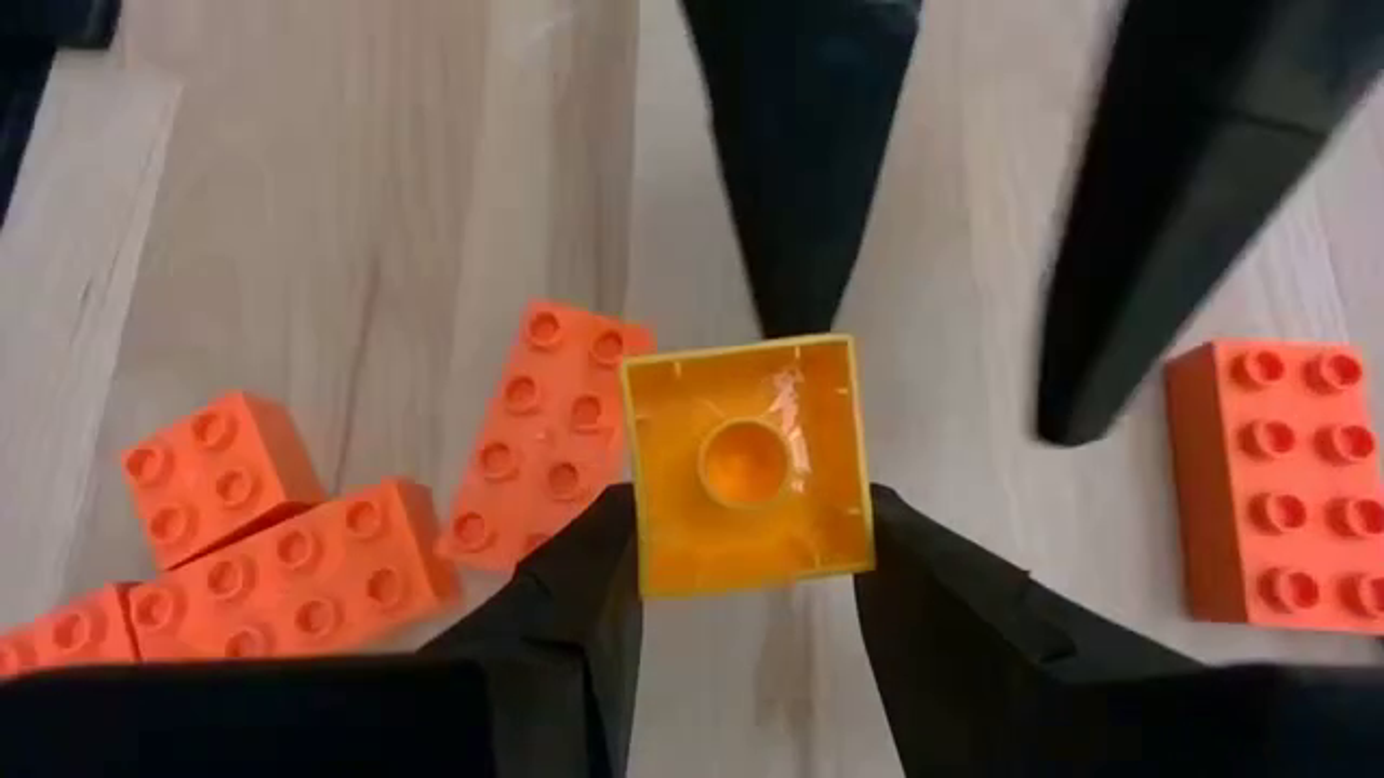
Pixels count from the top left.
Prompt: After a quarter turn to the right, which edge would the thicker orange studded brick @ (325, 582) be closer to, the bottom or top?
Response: Top.

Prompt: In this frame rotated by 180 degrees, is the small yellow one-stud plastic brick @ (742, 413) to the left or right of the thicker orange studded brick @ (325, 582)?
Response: Left.

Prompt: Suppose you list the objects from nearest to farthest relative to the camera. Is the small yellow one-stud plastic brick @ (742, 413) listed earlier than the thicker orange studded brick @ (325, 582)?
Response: Yes.

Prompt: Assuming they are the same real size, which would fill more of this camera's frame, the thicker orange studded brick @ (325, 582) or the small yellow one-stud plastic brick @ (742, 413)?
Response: The small yellow one-stud plastic brick.

